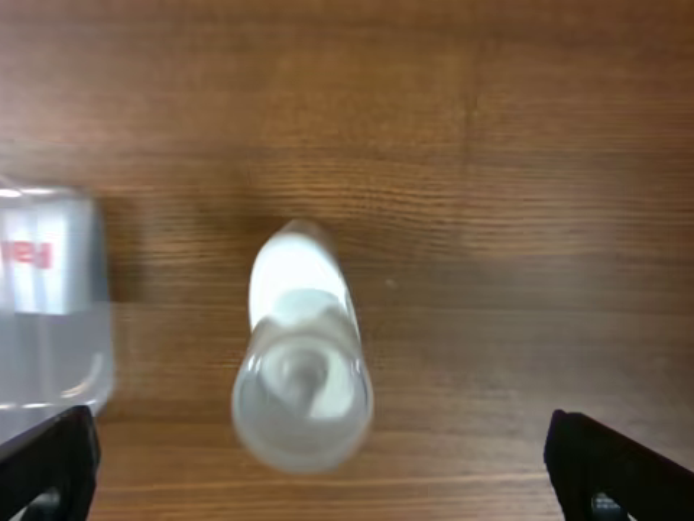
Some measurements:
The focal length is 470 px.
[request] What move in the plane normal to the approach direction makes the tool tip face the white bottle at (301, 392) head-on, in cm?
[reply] 0.7 left, then 0.3 up
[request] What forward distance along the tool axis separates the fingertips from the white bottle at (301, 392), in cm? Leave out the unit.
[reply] 0.8
